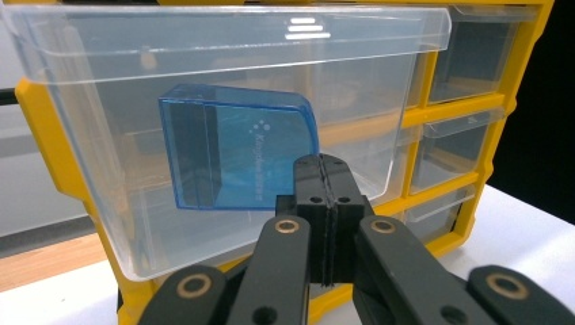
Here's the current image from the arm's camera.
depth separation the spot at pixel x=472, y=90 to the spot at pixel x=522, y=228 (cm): 14.8
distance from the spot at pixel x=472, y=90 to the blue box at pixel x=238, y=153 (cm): 26.6
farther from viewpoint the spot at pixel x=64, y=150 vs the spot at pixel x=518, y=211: spot at pixel x=518, y=211
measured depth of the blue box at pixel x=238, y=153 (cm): 13.4
